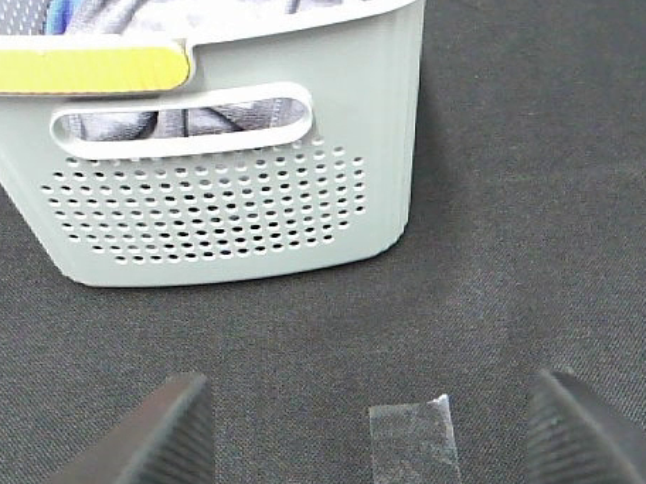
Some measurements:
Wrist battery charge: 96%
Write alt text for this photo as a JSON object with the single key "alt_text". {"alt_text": "A pale grey perforated basket holding cloths on a dark woven surface, with a clear strip in front of it and gripper fingers at the lower edges."}
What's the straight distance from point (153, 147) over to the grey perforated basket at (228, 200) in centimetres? 5.2
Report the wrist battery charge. The wrist battery charge is 96%.
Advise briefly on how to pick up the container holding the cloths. Grip it by the handle and keep it level.
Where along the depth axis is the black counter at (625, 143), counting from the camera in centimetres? 49.9
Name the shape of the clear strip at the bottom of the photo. Roughly rectangular
